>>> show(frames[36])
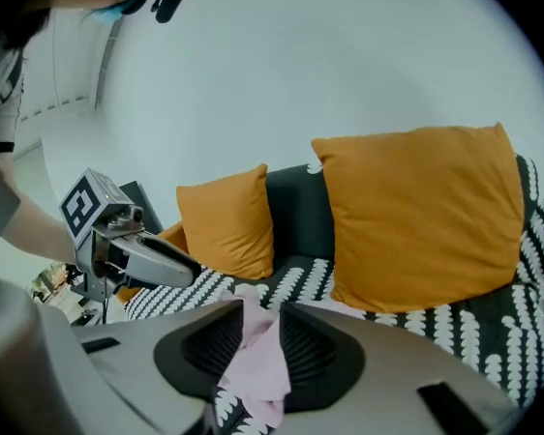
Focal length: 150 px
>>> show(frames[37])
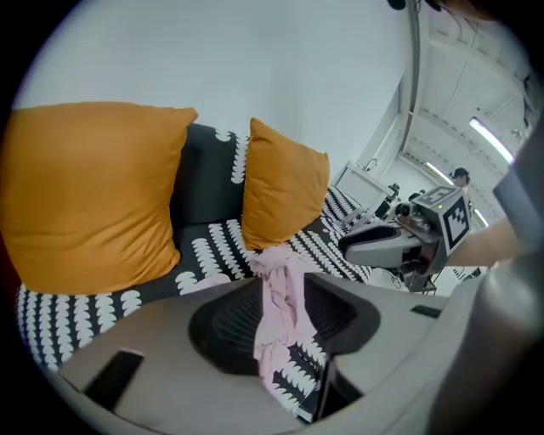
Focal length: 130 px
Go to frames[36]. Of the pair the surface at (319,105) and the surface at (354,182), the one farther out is the surface at (319,105).
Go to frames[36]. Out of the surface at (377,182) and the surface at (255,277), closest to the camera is the surface at (377,182).
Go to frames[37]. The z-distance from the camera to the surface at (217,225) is 436 mm.
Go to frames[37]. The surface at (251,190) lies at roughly 359 mm from the camera.
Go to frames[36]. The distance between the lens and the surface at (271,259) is 469 mm.
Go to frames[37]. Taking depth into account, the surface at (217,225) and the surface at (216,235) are 45 mm apart.
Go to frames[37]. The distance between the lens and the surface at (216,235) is 403 mm.
